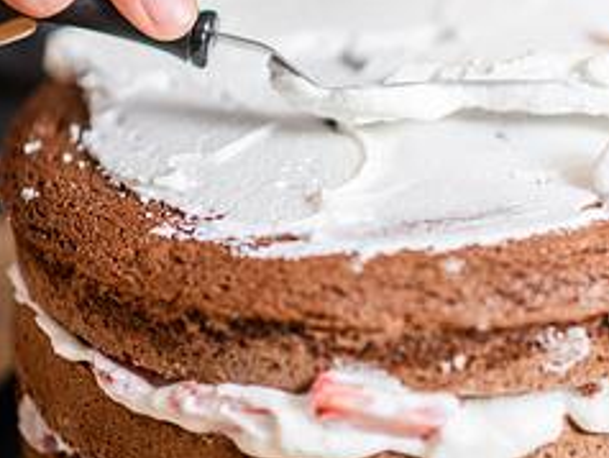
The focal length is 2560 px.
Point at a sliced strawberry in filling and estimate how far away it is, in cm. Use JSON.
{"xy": [374, 408], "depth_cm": 59.7}
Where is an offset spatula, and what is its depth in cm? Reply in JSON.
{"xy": [205, 39], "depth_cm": 64.6}
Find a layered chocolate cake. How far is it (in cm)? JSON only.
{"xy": [426, 292], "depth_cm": 59.4}
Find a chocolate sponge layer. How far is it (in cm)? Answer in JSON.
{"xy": [403, 287], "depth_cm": 59.4}
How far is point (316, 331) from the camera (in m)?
0.59
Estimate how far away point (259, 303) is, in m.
0.59
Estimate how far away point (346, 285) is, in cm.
59.4
